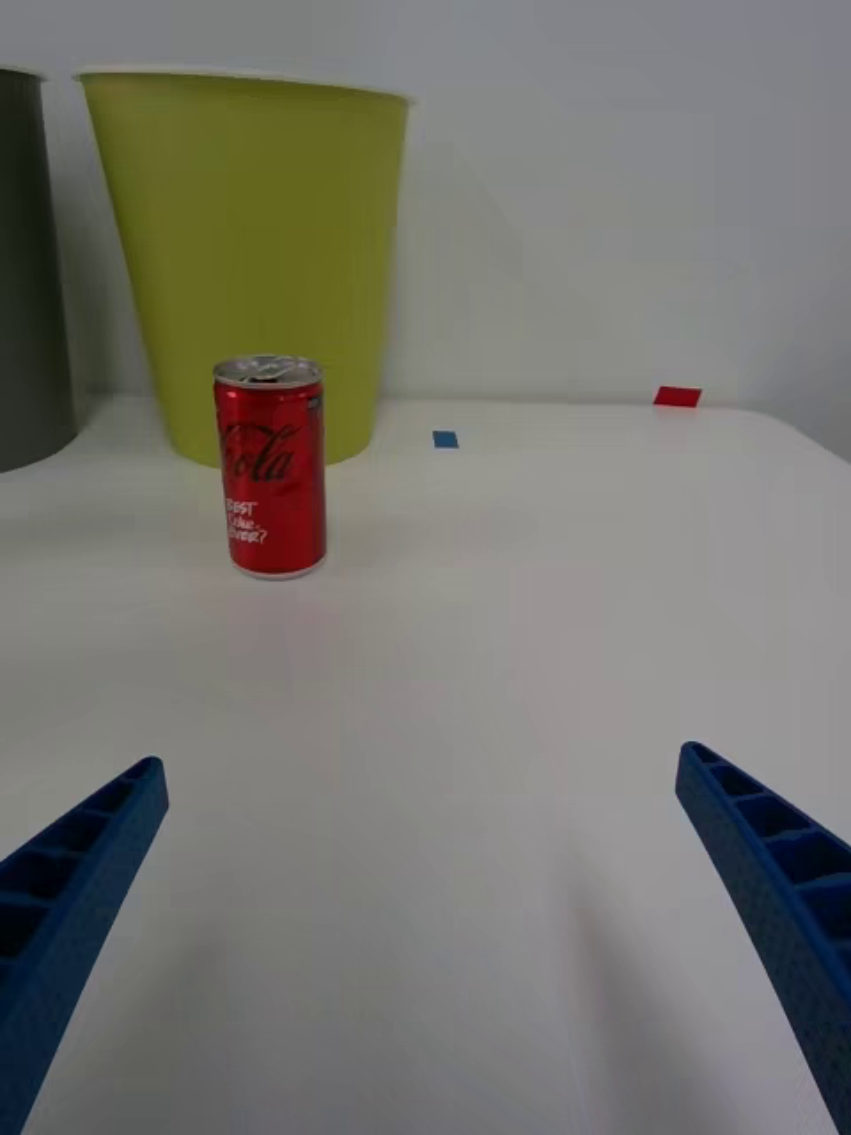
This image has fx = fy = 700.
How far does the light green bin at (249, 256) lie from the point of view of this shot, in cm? In this image, the depth of the light green bin at (249, 256) is roughly 40.8 cm.
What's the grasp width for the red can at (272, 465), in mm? The red can at (272, 465) is roughly 51 mm across.
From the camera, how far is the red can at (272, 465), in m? The red can at (272, 465) lies at roughly 0.331 m from the camera.
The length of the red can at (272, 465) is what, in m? From one end to the other, the red can at (272, 465) is roughly 0.110 m.
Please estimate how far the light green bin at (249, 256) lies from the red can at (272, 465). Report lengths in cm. From the light green bin at (249, 256) to the red can at (272, 465) it is 15.9 cm.
